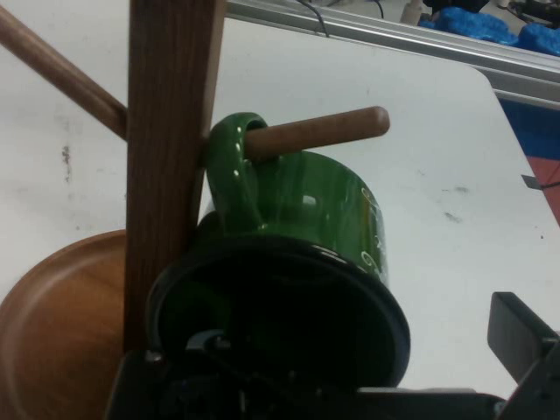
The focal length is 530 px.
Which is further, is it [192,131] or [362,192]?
[362,192]

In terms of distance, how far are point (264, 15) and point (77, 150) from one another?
1.483ft

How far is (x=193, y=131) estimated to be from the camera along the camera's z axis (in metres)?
0.159

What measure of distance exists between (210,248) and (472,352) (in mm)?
218

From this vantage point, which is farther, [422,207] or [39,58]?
[422,207]

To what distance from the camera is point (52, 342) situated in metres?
0.258

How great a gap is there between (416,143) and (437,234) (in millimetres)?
113

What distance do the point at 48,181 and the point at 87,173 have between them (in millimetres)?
25

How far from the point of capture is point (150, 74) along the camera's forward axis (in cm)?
14.7

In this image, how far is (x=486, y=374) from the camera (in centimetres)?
30.9

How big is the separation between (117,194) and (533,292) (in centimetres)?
29.0

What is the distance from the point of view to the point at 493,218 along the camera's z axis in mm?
415

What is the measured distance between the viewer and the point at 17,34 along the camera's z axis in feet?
0.539

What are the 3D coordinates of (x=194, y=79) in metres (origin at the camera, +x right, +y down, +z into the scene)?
(-0.024, -0.036, 0.147)

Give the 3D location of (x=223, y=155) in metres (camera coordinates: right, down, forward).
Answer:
(-0.018, -0.017, 0.166)

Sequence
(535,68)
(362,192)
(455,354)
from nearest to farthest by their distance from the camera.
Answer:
1. (362,192)
2. (455,354)
3. (535,68)

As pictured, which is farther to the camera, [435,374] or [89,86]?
[435,374]

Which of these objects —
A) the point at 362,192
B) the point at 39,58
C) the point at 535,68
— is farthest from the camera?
the point at 535,68

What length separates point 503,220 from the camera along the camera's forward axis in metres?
0.416

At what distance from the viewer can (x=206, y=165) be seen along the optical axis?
0.171 metres

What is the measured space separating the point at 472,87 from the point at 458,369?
35.9cm

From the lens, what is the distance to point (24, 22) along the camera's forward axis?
0.494 meters

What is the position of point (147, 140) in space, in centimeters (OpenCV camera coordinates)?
(-4.1, -2.1, 16.2)
